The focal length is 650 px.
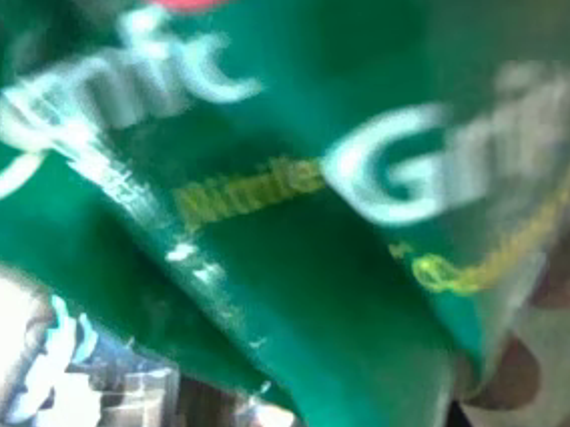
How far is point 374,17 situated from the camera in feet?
0.21

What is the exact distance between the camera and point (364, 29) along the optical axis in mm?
65

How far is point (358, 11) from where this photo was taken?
6.5cm

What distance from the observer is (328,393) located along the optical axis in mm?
71

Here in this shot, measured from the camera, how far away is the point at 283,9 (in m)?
0.07

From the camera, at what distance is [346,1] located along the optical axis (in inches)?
2.57
